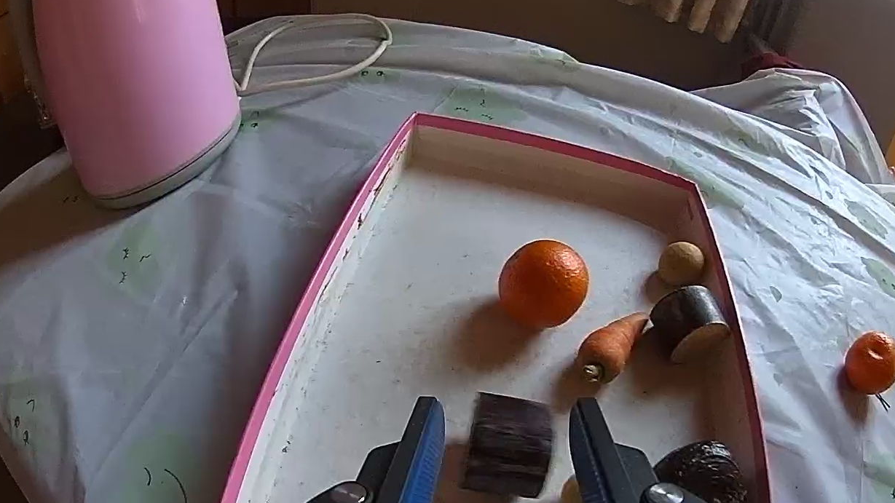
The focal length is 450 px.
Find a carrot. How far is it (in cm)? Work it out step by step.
Location: (612, 344)
Edge pixels: (591, 333), (630, 357)
Apparent size = sqrt((630 - 591)^2 + (357 - 333)^2) = 46 px
Actual size: about 2.0 cm
Depth = focal length * actual size / apparent size = 450 * 2.0 / 46 = 19.6 cm
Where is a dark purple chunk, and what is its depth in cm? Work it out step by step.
Location: (509, 453)
Edge pixels: (468, 439), (552, 454)
Apparent size = sqrt((552 - 468)^2 + (454 - 439)^2) = 85 px
Actual size: about 2.6 cm
Depth = focal length * actual size / apparent size = 450 * 2.6 / 85 = 13.8 cm
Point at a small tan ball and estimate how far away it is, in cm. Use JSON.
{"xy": [681, 263], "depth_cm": 22.8}
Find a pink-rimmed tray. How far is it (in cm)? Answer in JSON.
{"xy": [330, 292], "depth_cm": 18.5}
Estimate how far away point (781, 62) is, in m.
0.68
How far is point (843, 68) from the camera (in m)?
0.73
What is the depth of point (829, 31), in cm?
69.5
